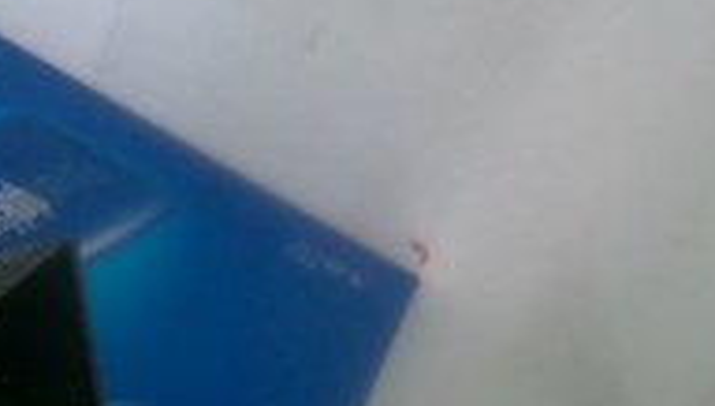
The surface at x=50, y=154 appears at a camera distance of 28.7 centimeters.
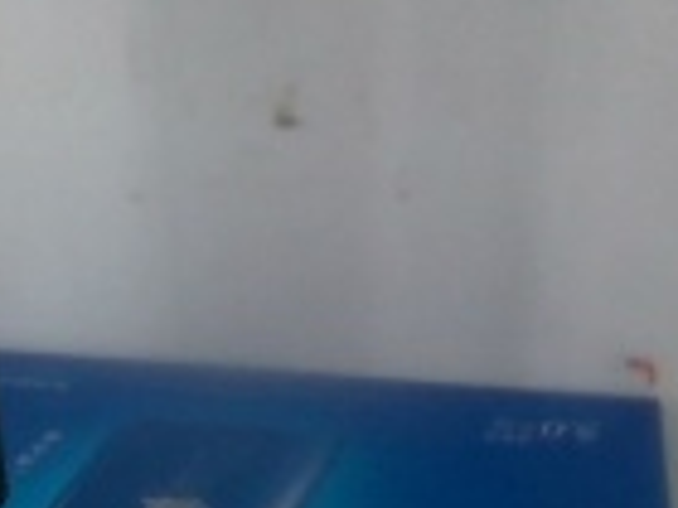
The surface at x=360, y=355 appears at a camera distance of 34.6 centimeters.
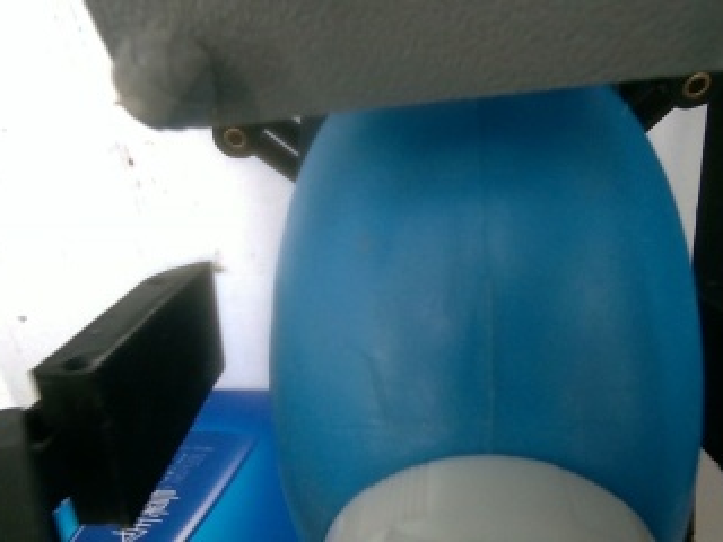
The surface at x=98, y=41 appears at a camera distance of 25.7 centimeters.
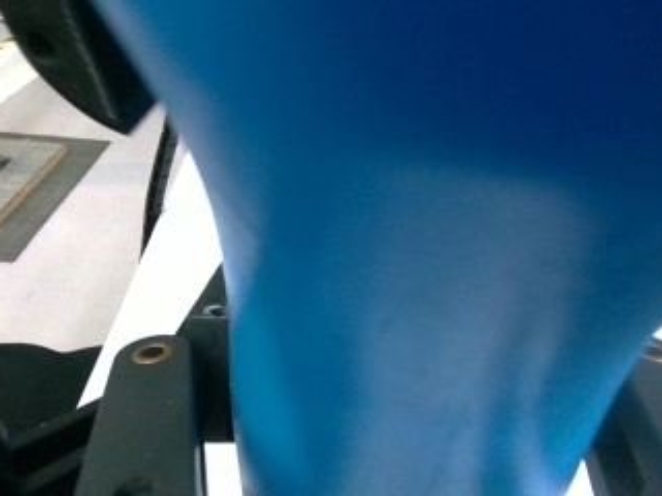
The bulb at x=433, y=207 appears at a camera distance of 4.1 centimeters.
